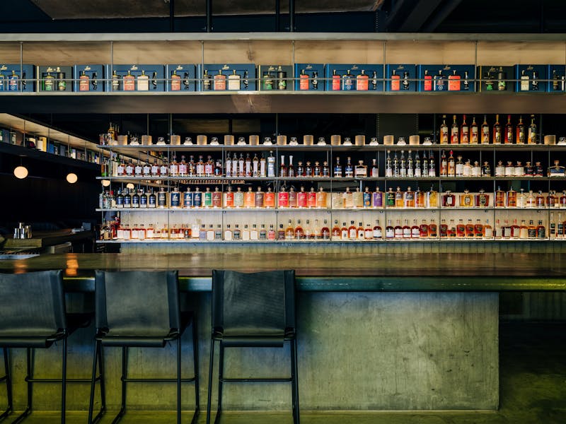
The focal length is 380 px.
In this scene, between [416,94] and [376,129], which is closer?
[416,94]

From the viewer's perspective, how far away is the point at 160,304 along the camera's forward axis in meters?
1.89

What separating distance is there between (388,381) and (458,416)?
0.46 metres

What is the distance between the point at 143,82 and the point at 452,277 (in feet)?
11.0

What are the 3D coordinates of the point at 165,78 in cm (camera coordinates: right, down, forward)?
(-118, -135, 381)

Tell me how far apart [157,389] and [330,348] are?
1.14 metres

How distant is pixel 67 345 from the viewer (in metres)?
2.44

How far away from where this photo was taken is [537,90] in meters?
3.87

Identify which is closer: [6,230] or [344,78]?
[344,78]

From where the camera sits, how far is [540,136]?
15.9 ft

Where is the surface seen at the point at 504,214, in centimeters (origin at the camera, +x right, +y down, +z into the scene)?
(291, 3, 496)

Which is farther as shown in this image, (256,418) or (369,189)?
(369,189)

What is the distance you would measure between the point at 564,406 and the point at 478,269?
1182mm

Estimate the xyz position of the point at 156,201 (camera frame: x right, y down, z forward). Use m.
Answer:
(-1.58, -0.14, 4.69)

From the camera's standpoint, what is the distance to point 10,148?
557 centimetres

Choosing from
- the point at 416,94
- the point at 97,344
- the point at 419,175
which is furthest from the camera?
the point at 419,175

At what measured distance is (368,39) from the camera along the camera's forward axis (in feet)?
11.6

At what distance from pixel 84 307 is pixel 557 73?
479 cm

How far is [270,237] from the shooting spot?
4.67 m

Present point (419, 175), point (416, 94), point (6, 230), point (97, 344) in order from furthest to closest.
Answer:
point (6, 230) → point (419, 175) → point (416, 94) → point (97, 344)

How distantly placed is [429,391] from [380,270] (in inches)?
34.9

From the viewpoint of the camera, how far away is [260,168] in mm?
4691

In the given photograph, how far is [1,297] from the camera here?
1.90 m
